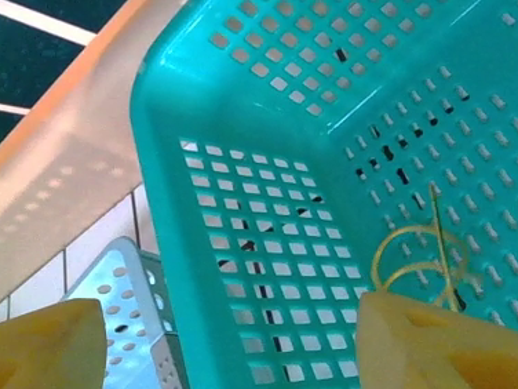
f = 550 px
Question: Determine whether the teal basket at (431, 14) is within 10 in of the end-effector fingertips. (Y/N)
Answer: Y.

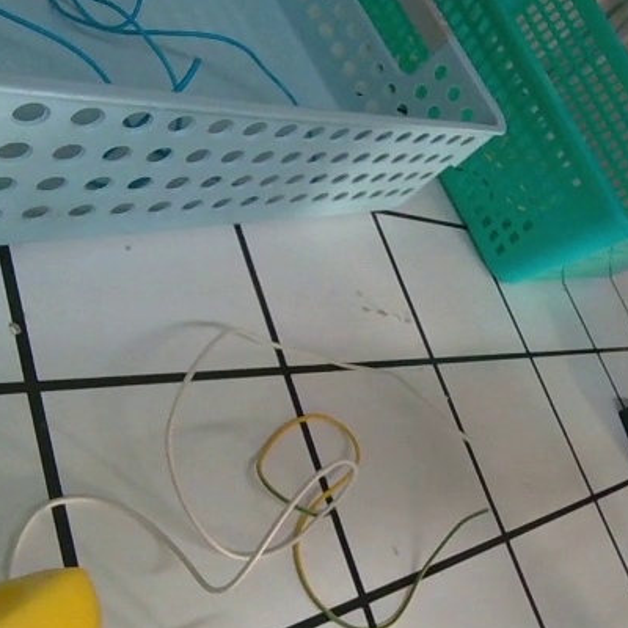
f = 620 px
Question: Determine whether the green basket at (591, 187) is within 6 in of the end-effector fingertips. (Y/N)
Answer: N.

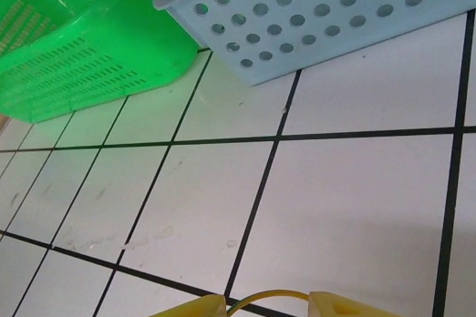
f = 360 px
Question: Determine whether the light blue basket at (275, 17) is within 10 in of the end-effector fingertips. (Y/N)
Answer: Y.

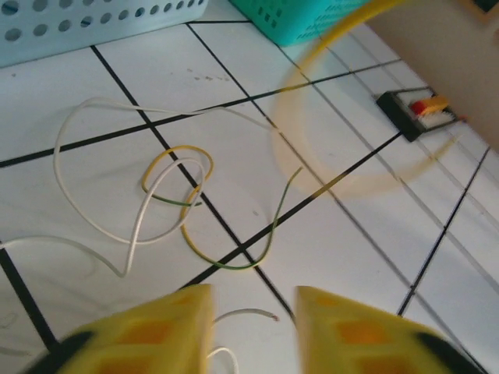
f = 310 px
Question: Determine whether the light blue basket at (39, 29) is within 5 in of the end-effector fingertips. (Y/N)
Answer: N.

